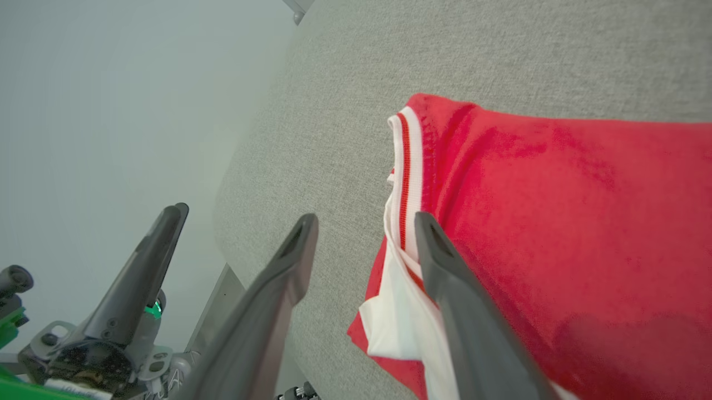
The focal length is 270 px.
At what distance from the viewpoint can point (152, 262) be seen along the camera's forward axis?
16.7cm

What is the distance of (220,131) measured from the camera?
2.663 ft

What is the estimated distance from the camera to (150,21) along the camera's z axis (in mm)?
641

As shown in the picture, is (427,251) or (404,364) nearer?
(427,251)

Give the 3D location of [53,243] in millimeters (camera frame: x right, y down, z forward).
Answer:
(-600, 89, 512)

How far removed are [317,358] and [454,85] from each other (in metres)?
0.220

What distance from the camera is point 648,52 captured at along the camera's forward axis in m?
0.122

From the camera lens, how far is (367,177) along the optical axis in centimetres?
21.2

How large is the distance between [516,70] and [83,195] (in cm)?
77.3

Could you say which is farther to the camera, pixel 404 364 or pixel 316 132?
pixel 316 132

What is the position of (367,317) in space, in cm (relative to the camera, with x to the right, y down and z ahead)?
(0.7, 6.7, 15.5)

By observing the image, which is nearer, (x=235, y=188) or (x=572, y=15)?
(x=572, y=15)

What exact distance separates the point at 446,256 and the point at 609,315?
7.3 centimetres

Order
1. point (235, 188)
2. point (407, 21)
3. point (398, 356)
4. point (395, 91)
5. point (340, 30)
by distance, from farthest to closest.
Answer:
point (235, 188)
point (340, 30)
point (407, 21)
point (395, 91)
point (398, 356)

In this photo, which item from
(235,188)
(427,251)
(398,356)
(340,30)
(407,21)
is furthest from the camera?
(235,188)

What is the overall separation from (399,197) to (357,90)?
14.6 centimetres

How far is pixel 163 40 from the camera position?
2.192ft

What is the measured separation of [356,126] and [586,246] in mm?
182

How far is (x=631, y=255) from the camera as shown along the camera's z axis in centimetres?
9.8

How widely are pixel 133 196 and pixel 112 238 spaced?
101 mm

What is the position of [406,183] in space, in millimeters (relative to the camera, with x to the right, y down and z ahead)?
(30, -9, 161)

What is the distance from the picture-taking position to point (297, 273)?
0.084 m

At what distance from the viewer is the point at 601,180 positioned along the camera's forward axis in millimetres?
111
